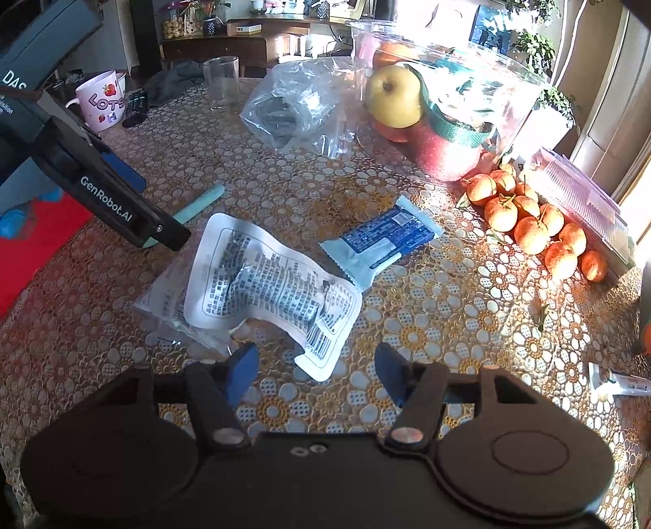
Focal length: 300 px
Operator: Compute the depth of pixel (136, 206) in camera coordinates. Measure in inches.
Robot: About 5.3 in.
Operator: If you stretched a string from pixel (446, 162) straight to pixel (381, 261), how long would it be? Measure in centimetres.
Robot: About 14.6 cm.
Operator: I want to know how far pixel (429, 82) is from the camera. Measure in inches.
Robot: About 9.6 in.
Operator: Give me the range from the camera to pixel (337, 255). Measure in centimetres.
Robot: About 22.0 cm.
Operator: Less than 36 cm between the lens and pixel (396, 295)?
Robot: Yep.
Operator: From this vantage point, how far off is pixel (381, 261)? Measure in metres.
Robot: About 0.217 m.
